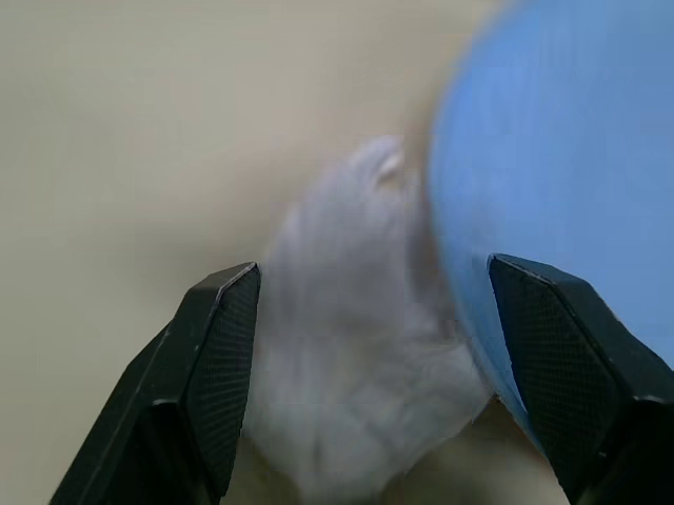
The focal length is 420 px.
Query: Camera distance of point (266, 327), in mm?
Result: Maybe 93mm.
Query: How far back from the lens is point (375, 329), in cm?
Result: 9.4cm.
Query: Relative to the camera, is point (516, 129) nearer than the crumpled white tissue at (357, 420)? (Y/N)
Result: N
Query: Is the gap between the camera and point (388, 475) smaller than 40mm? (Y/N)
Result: N
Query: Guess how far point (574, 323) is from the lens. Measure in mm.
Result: 68mm.
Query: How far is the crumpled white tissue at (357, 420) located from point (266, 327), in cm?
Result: Best guess: 2.8cm.
